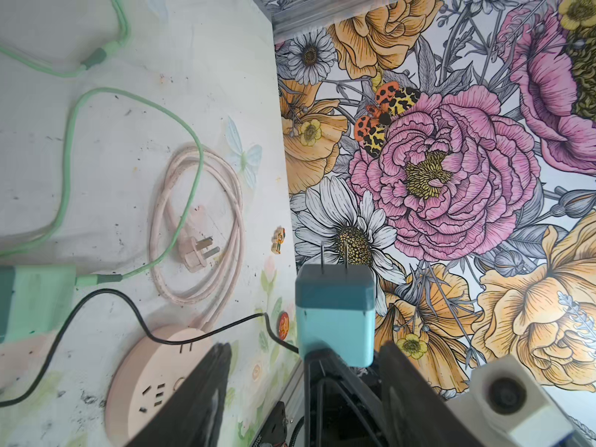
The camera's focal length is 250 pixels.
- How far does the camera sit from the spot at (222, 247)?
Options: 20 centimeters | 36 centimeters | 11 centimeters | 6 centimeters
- 36 centimeters
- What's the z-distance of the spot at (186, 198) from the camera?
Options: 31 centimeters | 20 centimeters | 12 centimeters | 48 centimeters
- 31 centimeters
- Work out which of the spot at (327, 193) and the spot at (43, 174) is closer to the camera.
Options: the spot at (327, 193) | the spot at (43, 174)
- the spot at (43, 174)
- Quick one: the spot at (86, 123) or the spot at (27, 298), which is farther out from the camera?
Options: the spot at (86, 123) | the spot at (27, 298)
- the spot at (86, 123)
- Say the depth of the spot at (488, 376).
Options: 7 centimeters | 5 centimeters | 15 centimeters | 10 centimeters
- 15 centimeters
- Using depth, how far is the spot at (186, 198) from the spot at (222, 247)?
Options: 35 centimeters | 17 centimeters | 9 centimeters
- 9 centimeters
